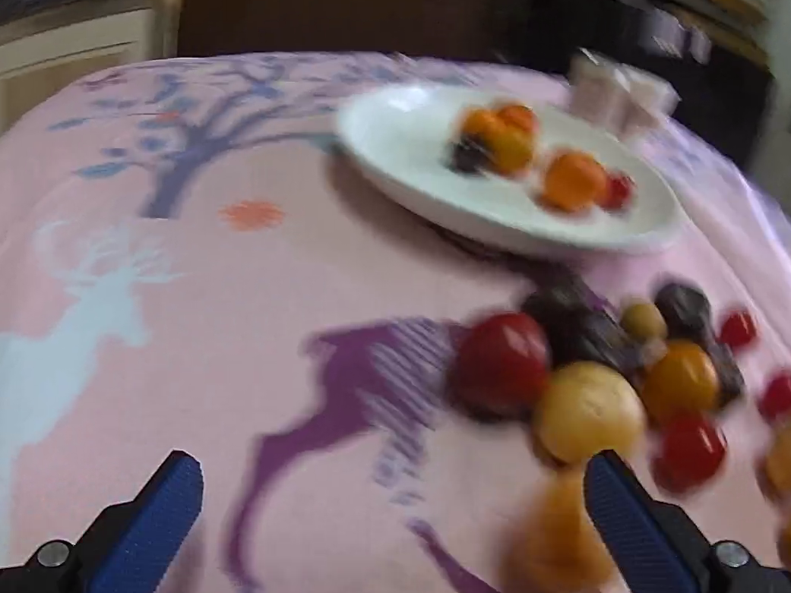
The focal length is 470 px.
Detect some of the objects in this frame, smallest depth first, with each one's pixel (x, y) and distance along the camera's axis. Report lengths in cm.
small red fruit: [694, 449]; 15.4 cm
yellow round fruit: [586, 409]; 15.5 cm
small red fruit: [501, 367]; 16.3 cm
yellow round fruit: [684, 380]; 17.1 cm
yellow round fruit: [641, 320]; 20.7 cm
small red fruit: [738, 330]; 22.1 cm
orange fruit: [574, 180]; 27.6 cm
small red fruit: [617, 197]; 30.0 cm
dark purple fruit: [469, 155]; 30.5 cm
orange fruit: [511, 149]; 31.0 cm
white plate: [400, 137]; 33.7 cm
orange fruit: [520, 117]; 33.9 cm

